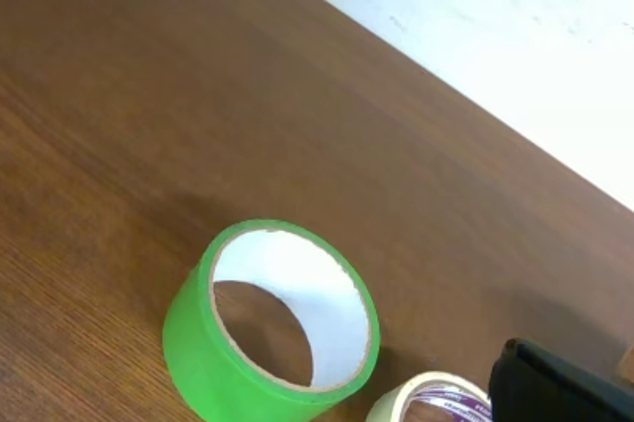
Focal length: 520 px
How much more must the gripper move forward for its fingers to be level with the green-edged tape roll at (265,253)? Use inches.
About 5.9 in along the axis.

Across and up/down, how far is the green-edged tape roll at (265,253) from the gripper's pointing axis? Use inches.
It's 0.3 in right and 2.9 in down in the gripper's frame.

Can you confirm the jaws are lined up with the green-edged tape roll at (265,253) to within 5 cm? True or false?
false

